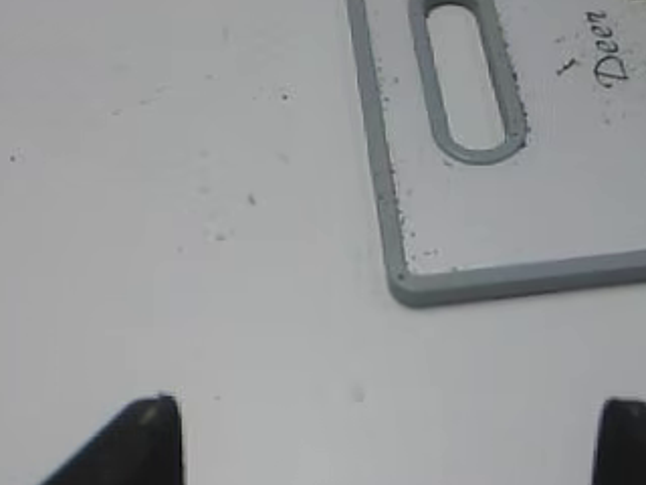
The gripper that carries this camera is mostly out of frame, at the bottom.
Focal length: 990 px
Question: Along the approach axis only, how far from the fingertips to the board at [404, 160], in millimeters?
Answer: About 287 millimeters.

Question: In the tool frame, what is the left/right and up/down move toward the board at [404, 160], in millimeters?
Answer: Go 10 millimeters to the right and 50 millimeters down.

